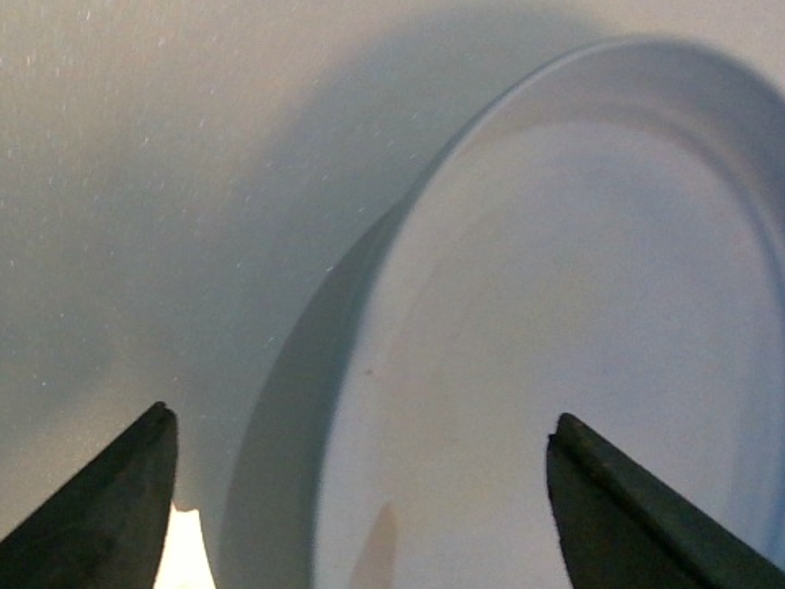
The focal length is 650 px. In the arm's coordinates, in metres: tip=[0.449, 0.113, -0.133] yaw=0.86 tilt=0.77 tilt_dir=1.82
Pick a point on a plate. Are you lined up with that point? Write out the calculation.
Plate: pixel (607, 255)
Where the gripper would land if it went straight down: (259, 409)
Offset right in the picture ≈ 0.091 m
Offset up in the picture ≈ 0.039 m
Picture right, in the arm's axes = (cos(yaw), sin(yaw)) = (cos(0.86), sin(0.86)) = (0.652, 0.758)
Picture up, in the arm's axes = (-sin(yaw), cos(yaw)) = (-0.758, 0.652)
Move = offset right × picture right + offset up × picture up = 0.091 × (0.652, 0.758) + 0.039 × (-0.758, 0.652) = (0.030, 0.094) m
Goal = tip + move = (0.449, 0.113) + (0.030, 0.094) = (0.479, 0.207) m
Length of the move = √(0.030² + 0.094²) = 0.099 m
Lined up (within 0.02 m)? 0.099 ≥ 0.02, so no
